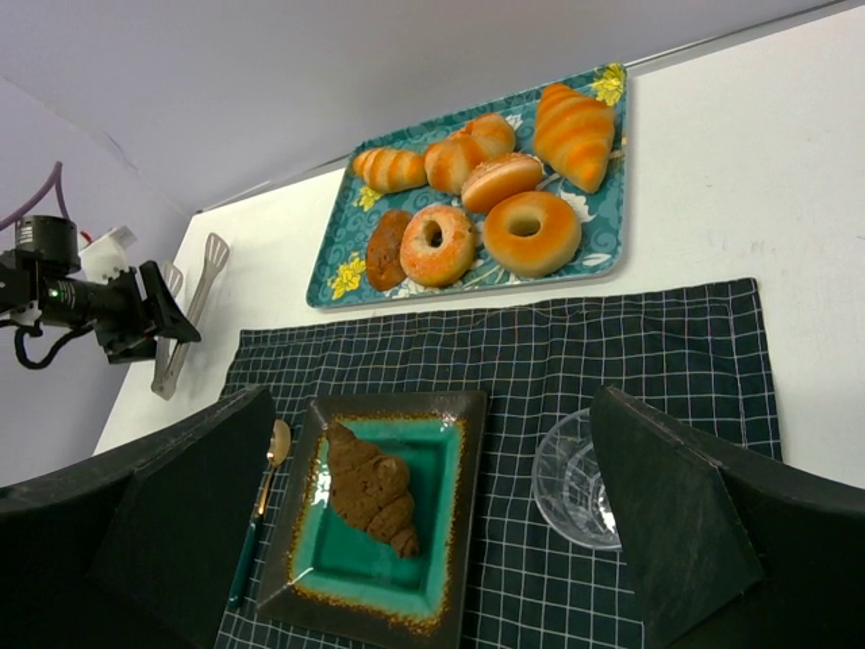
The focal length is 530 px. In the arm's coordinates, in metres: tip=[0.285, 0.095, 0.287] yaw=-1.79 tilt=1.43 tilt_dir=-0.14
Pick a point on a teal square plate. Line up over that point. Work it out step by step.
Teal square plate: pixel (331, 580)
Spot straight below the gripper: (643, 543)
Offset right in the picture: about -0.263 m
Offset up in the picture: about -0.011 m
Picture right, in the arm's axes = (cos(yaw), sin(yaw)) = (cos(-1.79), sin(-1.79)) = (-0.217, -0.976)
Picture up, in the arm's axes = (-sin(yaw), cos(yaw)) = (0.976, -0.217)
Move = offset right * picture right + offset up * picture up = -0.263 * (-0.217, -0.976) + (-0.011) * (0.976, -0.217) = (0.046, 0.259) m
Goal = tip + move = (0.285, 0.095) + (0.046, 0.259) = (0.331, 0.354) m
Distance to move = sqrt(0.046^2 + 0.259^2) = 0.263 m
Lined up before moving (within 0.02 m)? 0.263 >= 0.02, so no
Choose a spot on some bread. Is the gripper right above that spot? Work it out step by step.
Bread: pixel (575, 125)
Spot straight below the gripper: (643, 543)
Offset right in the picture: about 0.019 m, after correcting for the viewing angle (in raw pixels, the point is left of the landing spot)
Offset up in the picture: about 0.368 m
Picture right, in the arm's axes = (cos(yaw), sin(yaw)) = (cos(-1.79), sin(-1.79)) = (-0.217, -0.976)
Picture up, in the arm's axes = (-sin(yaw), cos(yaw)) = (0.976, -0.217)
Move = offset right * picture right + offset up * picture up = 0.019 * (-0.217, -0.976) + 0.368 * (0.976, -0.217) = (0.355, -0.098) m
Goal = tip + move = (0.285, 0.095) + (0.355, -0.098) = (0.640, -0.003) m
Distance to move = sqrt(0.355^2 + (-0.098)^2) = 0.368 m
Lined up (within 0.02 m)? 0.368 >= 0.02, so no
